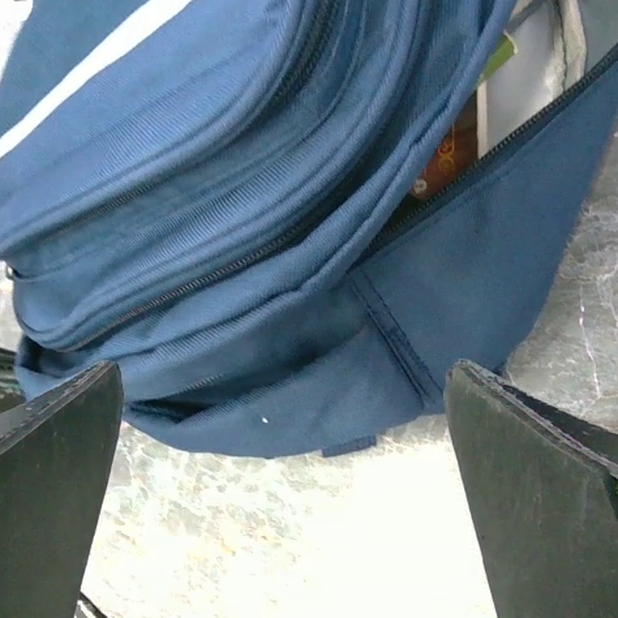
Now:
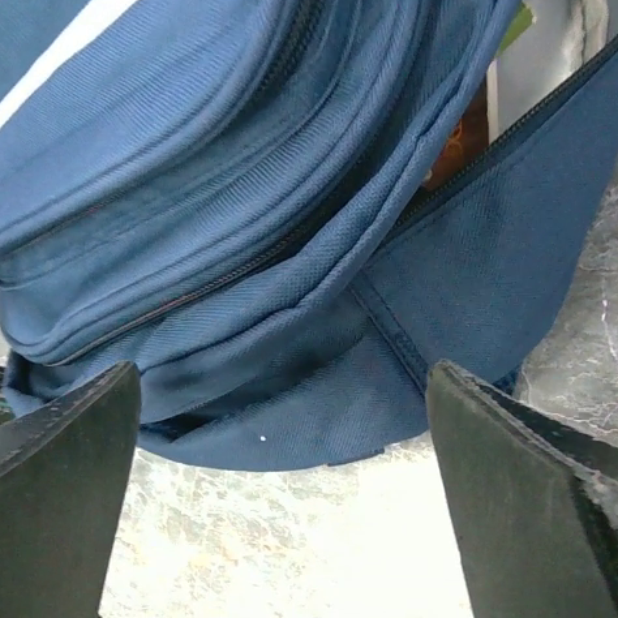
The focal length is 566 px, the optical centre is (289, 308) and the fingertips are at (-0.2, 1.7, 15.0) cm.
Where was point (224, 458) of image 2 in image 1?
[228, 441]
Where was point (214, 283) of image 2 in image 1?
[225, 269]
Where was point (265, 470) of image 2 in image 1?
[265, 456]
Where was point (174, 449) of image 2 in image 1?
[179, 431]
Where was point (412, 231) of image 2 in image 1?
[408, 235]
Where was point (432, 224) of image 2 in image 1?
[426, 229]
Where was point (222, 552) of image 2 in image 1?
[220, 542]
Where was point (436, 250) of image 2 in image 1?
[429, 253]
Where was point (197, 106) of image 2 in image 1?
[218, 112]
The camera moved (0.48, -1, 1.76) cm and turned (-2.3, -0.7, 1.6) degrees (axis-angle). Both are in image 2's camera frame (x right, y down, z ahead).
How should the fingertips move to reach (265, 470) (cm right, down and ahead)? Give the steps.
Match in image 1: (265, 456)
Lens distortion: small
Without the rotation = (265, 456) rotated by (2.3, 0.7, -1.6) degrees = (276, 432)
Parallax in y = 432 - 470 = -38 px
Pixels from centre = 432 - 308 = 124 px
Depth = (focal length * move down - pixels from centre * move ahead) / parallax = (566 * (-1) - 124 * 1.76) / (-38) = (-566 - 218.24) / (-38) = -784.24 / (-38) = 20.6 cm
Right of the camera = (x - centre x) * depth / focal length = (265 - 289) * 20.6 / 566 = -0.9 cm
Down from the camera = (y - centre y) * depth / focal length = (470 - 308) * 20.6 / 566 = 5.9 cm
Offset = (right, down, depth) - fingertips = (-0.9, 5.9, 20.6) - (-0.2, 1.7, 15.0) = (-0.7, 4.2, 5.6) cm
Between the fingers? no
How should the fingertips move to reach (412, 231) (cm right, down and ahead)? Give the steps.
Match in image 1: (408, 235)
Lens distortion: small
Without the rotation = (408, 235) rotated by (2.3, 0.7, -1.6) degrees = (414, 208)
Parallax in y = 208 - 231 = -23 px
Pixels from centre = 208 - 308 = -100 px
Depth = (focal length * move down - pixels from centre * move ahead) / parallax = (566 * (-1) - (-100) * 1.76) / (-23) = (-566 - (-176)) / (-23) = -390 / (-23) = 17.0 cm
Right of the camera = (x - centre x) * depth / focal length = (412 - 289) * 17.0 / 566 = 3.7 cm
Down from the camera = (y - centre y) * depth / focal length = (231 - 308) * 17.0 / 566 = -2.3 cm
Offset = (right, down, depth) - fingertips = (3.7, -2.3, 17.0) - (-0.2, 1.7, 15.0) = (3.9, -4.0, 2.0) cm
Between the fingers? no
